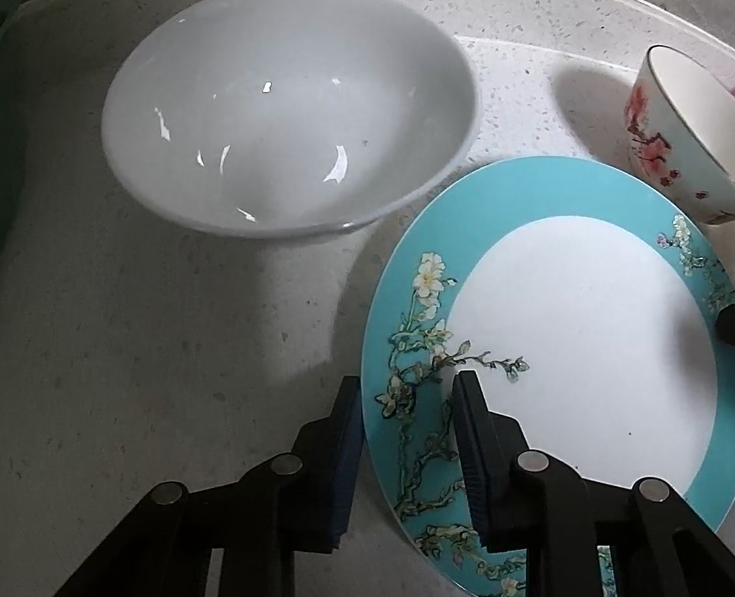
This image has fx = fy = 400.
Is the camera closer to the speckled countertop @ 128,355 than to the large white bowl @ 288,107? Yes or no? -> Yes.
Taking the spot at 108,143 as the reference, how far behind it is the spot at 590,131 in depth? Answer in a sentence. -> With the spot at 108,143 set to zero depth, the spot at 590,131 sits at 114 mm.
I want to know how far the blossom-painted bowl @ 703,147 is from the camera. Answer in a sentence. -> Relative to the camera, the blossom-painted bowl @ 703,147 sits at a depth of 135 mm.
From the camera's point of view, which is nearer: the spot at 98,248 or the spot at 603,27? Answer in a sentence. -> Of the spot at 98,248 and the spot at 603,27, the shallower in depth is the spot at 98,248.
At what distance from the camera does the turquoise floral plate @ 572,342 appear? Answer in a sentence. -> The turquoise floral plate @ 572,342 has a depth from the camera of 136 mm.
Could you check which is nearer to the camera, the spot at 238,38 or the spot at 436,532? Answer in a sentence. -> Comparing how far the spot at 238,38 and the spot at 436,532 are from the camera, the nearer is the spot at 436,532.
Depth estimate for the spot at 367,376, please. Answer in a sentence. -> The estimated depth of the spot at 367,376 from the camera is 122 mm.
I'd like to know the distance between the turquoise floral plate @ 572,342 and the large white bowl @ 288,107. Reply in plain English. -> Straight-line distance, the turquoise floral plate @ 572,342 to the large white bowl @ 288,107: 155 mm.
